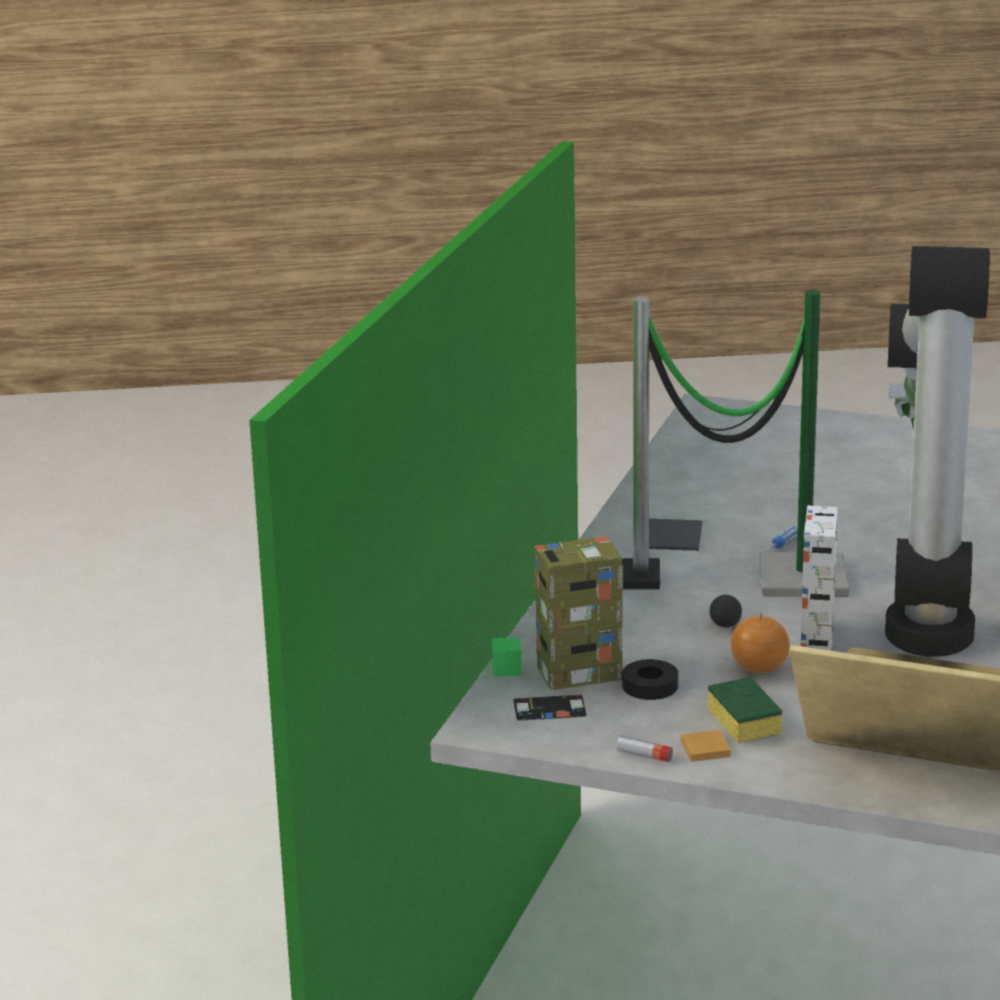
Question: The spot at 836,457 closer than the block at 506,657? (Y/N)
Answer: N

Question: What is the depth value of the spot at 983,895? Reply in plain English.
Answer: 4.03 m.

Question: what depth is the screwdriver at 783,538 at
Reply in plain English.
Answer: That's 3.35 m.

